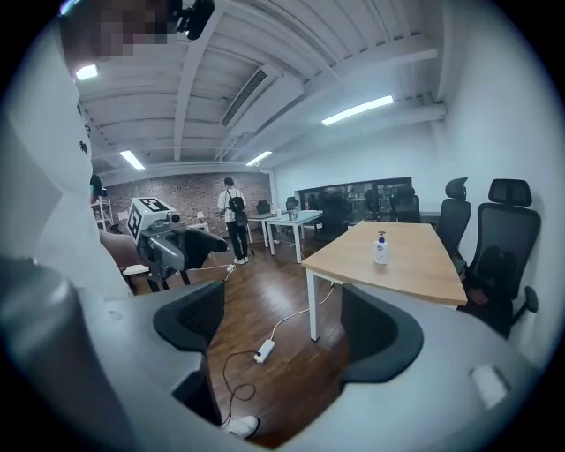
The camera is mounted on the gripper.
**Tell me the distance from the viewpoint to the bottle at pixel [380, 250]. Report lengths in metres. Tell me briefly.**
The bottle at pixel [380, 250] sits about 0.55 metres away.

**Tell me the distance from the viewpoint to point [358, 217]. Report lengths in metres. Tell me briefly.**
Point [358, 217] sits about 3.08 metres away.

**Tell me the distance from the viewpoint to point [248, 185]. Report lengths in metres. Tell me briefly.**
Point [248, 185] sits about 4.37 metres away.

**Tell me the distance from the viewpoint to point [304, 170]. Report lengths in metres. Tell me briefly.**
Point [304, 170] sits about 3.74 metres away.

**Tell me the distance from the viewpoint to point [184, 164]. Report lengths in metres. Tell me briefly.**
Point [184, 164] sits about 2.81 metres away.

